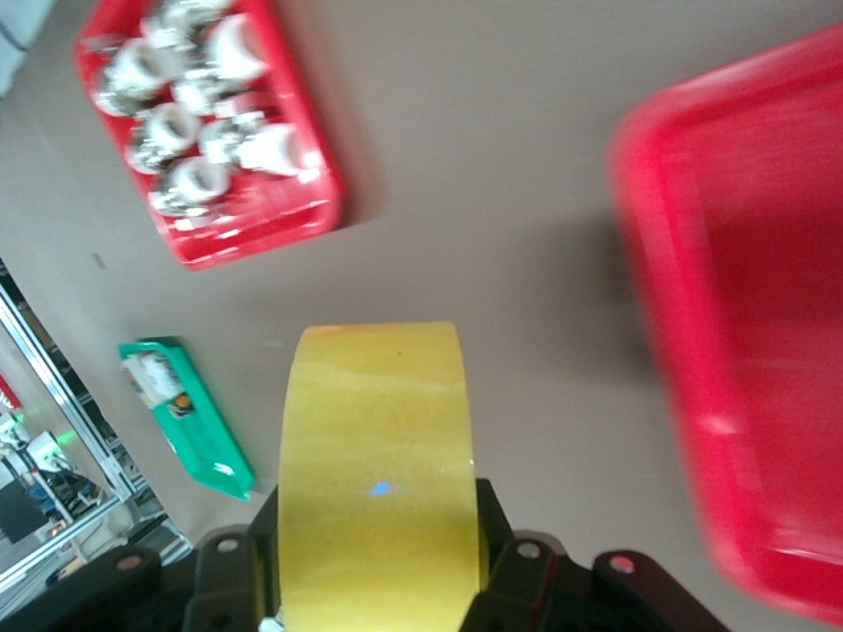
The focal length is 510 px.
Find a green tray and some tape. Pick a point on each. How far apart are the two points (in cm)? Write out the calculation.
Green tray: at (200, 440), depth ≈ 99.9 cm
Tape: at (378, 556), depth ≈ 12.4 cm
Gap across the image ≈ 46.7 cm
Depth gap = 99.9 - 12.4 = 87.5 cm
Total distance = √(gap across the image² + depth gap²) = √(46.7² + 87.5²) = 99.2 cm
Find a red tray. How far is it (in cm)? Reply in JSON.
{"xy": [727, 163], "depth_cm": 25.6}
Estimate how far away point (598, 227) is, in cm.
31.6
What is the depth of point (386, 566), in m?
0.124
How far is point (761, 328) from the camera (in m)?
0.282
